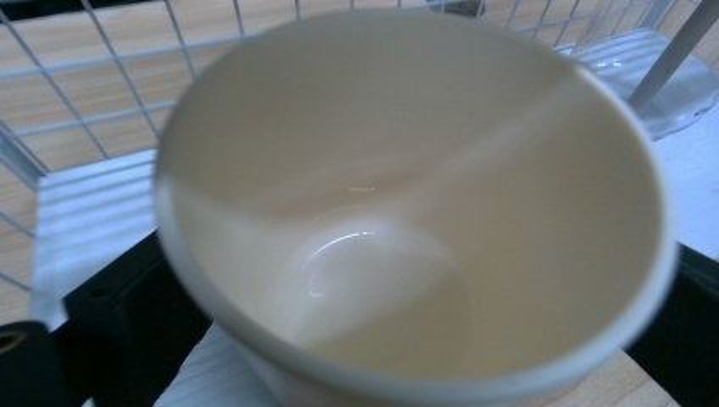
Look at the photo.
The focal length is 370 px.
I need to know: is the point at column 674, row 134 nearer the camera than the point at column 367, row 329 is? Write 1 for yes and 0 for no.

0

Which is at less depth: the point at column 134, row 82 or the point at column 477, row 189?

Should be the point at column 477, row 189.

Camera-to-point at column 58, row 133 range? No need to be exact.

Close to 20 centimeters.

Please determine whether the point at column 216, row 31 is closer to the camera than the point at column 606, row 73. Write 1 for yes and 0 for no.

0

How far is it from the point at column 367, row 329 over to the point at column 606, row 73? No need to be exact.

roughly 18 centimeters

